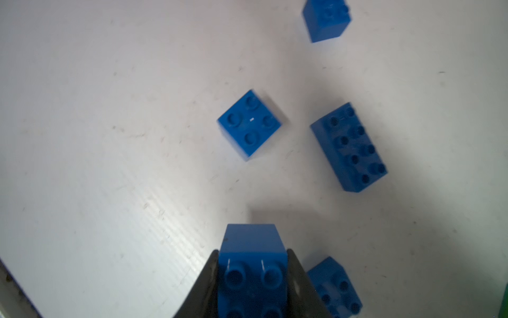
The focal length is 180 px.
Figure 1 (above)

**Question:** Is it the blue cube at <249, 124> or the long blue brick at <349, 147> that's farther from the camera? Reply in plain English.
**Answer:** The long blue brick, I'd say.

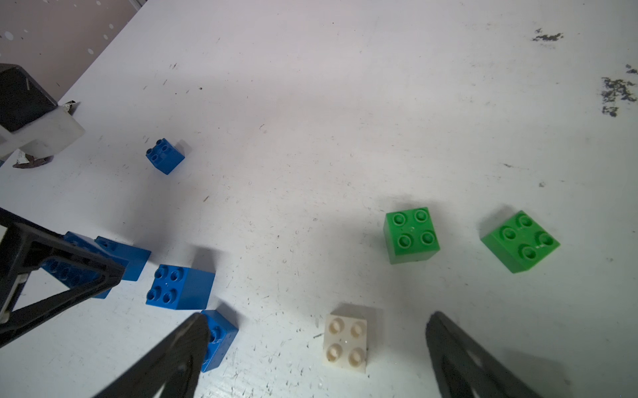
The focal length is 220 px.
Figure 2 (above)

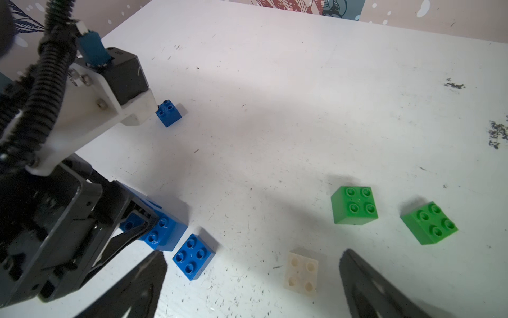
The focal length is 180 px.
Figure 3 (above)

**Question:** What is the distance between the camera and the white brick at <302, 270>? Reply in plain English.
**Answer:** Maybe 18.0 centimeters.

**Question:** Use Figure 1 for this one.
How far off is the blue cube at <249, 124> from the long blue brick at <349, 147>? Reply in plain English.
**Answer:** 8.6 centimeters or so.

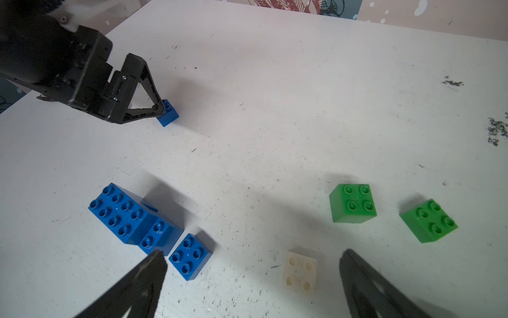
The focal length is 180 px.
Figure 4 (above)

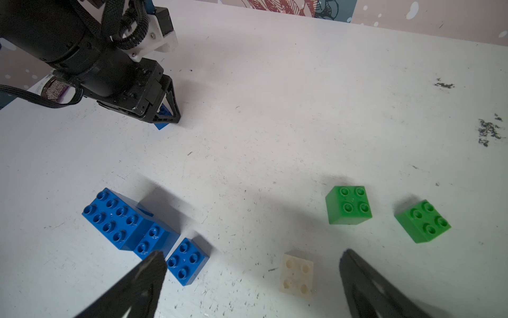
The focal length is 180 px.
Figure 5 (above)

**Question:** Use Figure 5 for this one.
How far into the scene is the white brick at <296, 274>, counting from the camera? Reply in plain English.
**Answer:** Looks like 17.7 centimeters.

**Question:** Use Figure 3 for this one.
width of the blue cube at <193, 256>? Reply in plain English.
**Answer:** That'd be about 3.5 centimeters.

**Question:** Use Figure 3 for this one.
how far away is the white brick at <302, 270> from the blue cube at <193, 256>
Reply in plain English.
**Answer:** I get 11.6 centimeters.

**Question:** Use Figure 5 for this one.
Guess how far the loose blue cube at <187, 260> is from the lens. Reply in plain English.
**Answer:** Roughly 19.2 centimeters from the viewpoint.

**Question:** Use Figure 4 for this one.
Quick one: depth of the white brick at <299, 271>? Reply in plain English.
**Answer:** The white brick at <299, 271> sits about 17.6 centimeters away.

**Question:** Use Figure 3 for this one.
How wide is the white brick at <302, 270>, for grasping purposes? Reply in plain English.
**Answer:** Probably around 3.1 centimeters.

